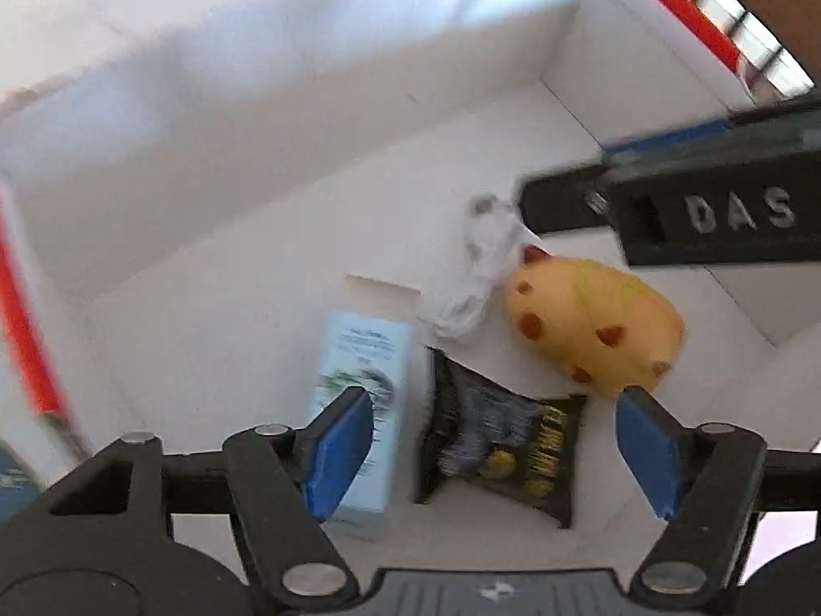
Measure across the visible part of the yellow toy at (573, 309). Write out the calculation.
Physical size: about 7.2 cm
Edge pixels: (511, 274), (671, 366)
Apparent size = sqrt((671 - 511)^2 + (366 - 274)^2) = 185 px
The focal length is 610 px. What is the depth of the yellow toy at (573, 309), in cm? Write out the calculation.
Depth = focal length * physical size / apparent size = 610 * 7.2 / 185 = 23.7 cm
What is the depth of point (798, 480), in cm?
8.6
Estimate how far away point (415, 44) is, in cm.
24.7
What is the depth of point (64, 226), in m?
0.179
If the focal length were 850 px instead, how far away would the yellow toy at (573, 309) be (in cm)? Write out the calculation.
Depth = focal length * physical size / apparent size = 850 * 7.2 / 185 = 33.1 cm
